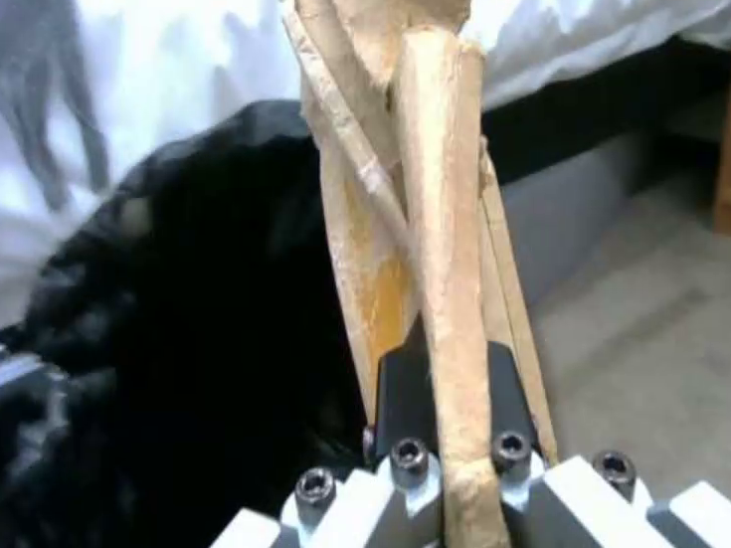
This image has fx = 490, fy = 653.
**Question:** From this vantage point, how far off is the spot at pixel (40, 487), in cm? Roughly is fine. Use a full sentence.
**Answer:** The distance from the camera to the spot at pixel (40, 487) is 24 centimeters.

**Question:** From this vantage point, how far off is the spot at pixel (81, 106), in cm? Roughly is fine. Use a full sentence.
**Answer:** The distance between the lens and the spot at pixel (81, 106) is 44 centimeters.

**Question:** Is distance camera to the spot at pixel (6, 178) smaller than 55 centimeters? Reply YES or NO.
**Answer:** YES

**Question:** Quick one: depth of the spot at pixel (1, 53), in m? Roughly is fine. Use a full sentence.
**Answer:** The spot at pixel (1, 53) appears at a camera distance of 0.41 meters.

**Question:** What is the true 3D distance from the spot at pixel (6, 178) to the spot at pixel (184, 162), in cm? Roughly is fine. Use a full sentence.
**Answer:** The spot at pixel (184, 162) lies at a distance from the spot at pixel (6, 178) of about 26 centimeters.

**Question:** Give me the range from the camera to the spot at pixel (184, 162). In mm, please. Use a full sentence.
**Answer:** In camera coordinates, the spot at pixel (184, 162) has a depth of 263 millimeters.

